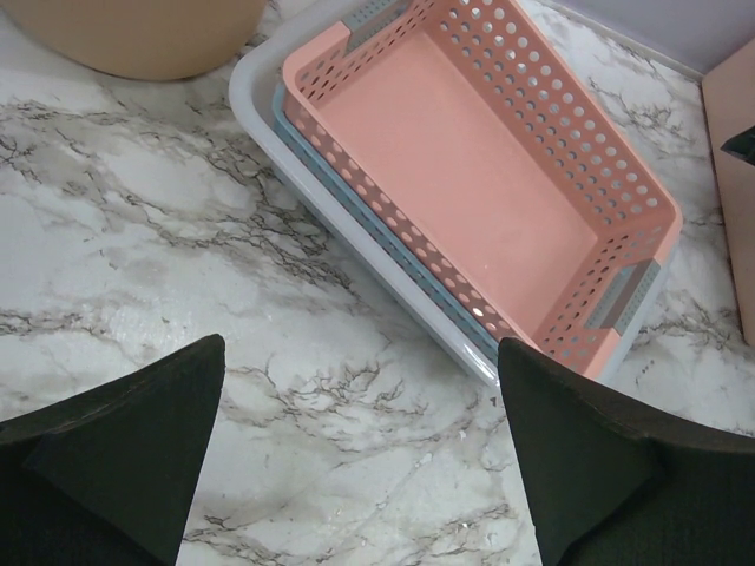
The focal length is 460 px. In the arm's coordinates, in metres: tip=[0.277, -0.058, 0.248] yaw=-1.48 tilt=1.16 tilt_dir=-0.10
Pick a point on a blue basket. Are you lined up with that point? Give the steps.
Blue basket: at (284, 129)
Spot straight below the gripper: (255, 381)
Error right in the image ≈ -0.006 m (measured parallel to the ground, though from here the point appears right of the landing spot)
Error up in the image ≈ 0.158 m
Image right, in the arm's axes = (cos(yaw), sin(yaw)) = (cos(-1.48), sin(-1.48)) = (0.091, -0.996)
Image up, in the arm's axes = (-sin(yaw), cos(yaw)) = (0.996, 0.091)
Move = error right × image right + error up × image up = -0.006 × (0.091, -0.996) + 0.158 × (0.996, 0.091) = (0.157, 0.020) m
Target = tip + move = (0.277, -0.058) + (0.157, 0.020) = (0.434, -0.038) m
Length of the move = √(0.157² + 0.020²) = 0.158 m
Lined up (within 0.02 m)? 0.158 ≥ 0.02, so no
